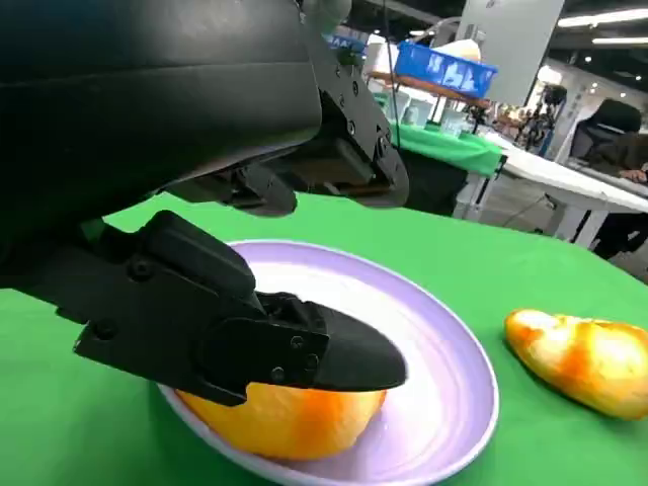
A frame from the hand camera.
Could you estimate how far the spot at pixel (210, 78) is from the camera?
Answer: 6.4 cm.
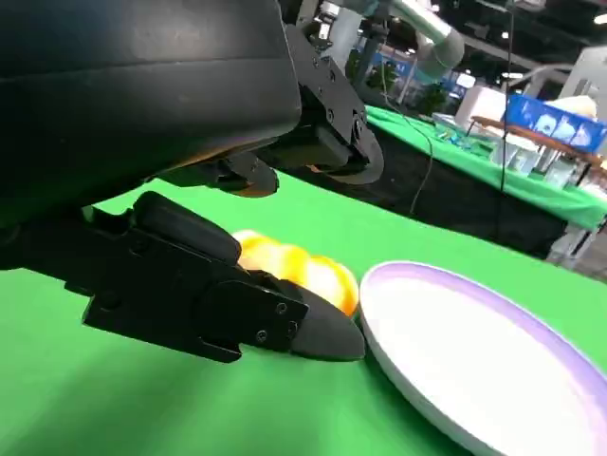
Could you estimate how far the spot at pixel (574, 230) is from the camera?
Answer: 89.2 cm.
